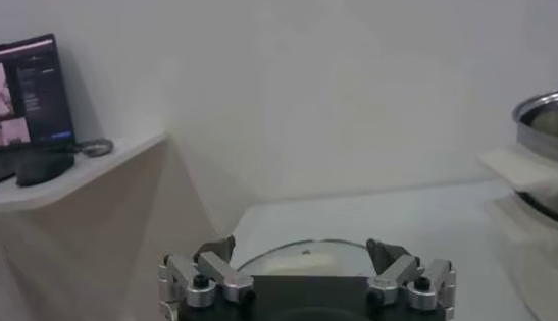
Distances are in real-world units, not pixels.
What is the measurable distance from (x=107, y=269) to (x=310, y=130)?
70.4 cm

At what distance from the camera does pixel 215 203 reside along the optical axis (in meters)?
0.805

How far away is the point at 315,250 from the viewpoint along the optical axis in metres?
0.549

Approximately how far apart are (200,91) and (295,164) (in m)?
0.257

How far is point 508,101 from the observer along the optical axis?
60.6cm

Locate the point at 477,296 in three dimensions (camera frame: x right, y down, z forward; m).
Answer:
(0.245, 0.166, 0.400)

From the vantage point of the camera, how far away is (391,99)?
650mm

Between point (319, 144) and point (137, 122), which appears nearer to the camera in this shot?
point (319, 144)

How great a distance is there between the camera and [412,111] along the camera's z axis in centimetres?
64.8

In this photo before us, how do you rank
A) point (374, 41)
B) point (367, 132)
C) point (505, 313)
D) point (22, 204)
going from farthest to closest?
point (367, 132)
point (374, 41)
point (22, 204)
point (505, 313)

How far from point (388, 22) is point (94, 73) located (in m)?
0.638

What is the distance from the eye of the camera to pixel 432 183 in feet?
2.235

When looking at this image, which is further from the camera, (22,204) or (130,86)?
(130,86)

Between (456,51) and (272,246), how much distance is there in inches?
19.09

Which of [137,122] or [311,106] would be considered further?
[137,122]

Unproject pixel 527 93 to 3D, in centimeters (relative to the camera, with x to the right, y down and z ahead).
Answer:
(45.6, -12.3, 59.5)

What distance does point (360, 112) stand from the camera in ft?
2.195

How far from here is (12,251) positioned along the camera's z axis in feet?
3.303

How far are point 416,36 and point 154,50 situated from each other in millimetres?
528

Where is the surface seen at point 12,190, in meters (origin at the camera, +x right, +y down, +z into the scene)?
(-0.419, 0.046, 0.536)

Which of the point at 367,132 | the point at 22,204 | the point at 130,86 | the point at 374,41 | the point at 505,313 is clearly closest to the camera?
the point at 505,313

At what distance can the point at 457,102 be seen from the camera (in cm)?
62.5

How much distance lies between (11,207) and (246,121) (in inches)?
16.56
